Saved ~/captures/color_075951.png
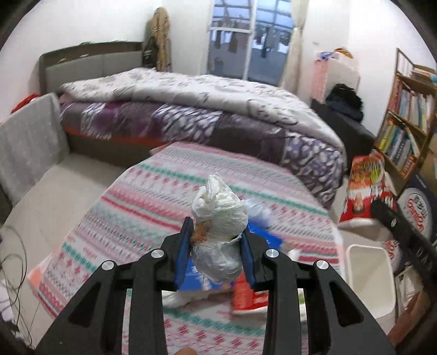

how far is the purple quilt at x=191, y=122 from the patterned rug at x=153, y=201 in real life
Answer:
35.6 cm
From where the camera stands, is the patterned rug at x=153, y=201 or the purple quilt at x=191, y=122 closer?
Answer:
the patterned rug
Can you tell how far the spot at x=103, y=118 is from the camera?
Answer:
67.5 cm
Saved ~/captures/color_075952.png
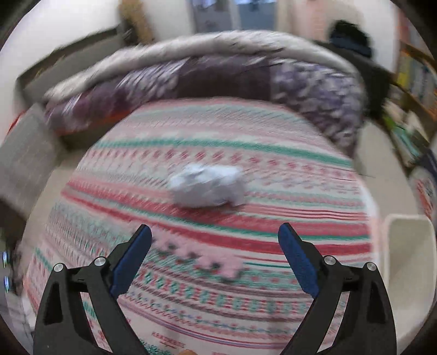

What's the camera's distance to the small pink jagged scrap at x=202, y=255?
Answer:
17.8 cm
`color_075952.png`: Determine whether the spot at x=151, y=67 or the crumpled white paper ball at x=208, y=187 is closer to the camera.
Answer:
the crumpled white paper ball at x=208, y=187
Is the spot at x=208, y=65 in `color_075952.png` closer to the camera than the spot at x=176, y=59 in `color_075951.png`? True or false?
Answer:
true
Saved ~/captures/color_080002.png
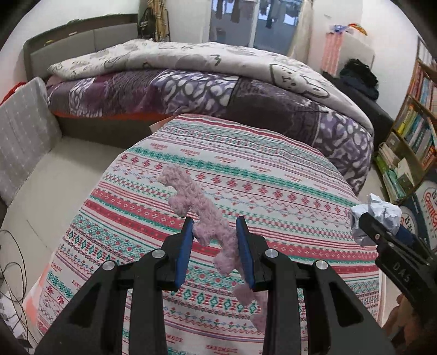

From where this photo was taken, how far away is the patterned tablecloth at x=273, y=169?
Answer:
32.0 cm
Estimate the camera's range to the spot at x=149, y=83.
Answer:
45.6 cm
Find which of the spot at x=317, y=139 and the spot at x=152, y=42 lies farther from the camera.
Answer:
the spot at x=152, y=42
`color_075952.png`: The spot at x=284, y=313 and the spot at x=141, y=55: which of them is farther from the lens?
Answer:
the spot at x=141, y=55
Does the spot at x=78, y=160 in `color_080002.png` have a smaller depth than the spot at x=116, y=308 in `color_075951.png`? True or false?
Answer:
false
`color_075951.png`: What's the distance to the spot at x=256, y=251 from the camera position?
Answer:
8.3 cm
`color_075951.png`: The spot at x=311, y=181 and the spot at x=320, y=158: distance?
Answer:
9.4 cm
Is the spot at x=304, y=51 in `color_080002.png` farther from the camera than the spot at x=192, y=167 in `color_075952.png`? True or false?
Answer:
true
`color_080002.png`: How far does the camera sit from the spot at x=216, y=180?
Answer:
30.0 cm
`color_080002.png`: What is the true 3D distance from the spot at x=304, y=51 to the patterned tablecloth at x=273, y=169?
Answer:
225.1 cm
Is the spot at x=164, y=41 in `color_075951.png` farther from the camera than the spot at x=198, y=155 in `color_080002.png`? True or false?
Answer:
true
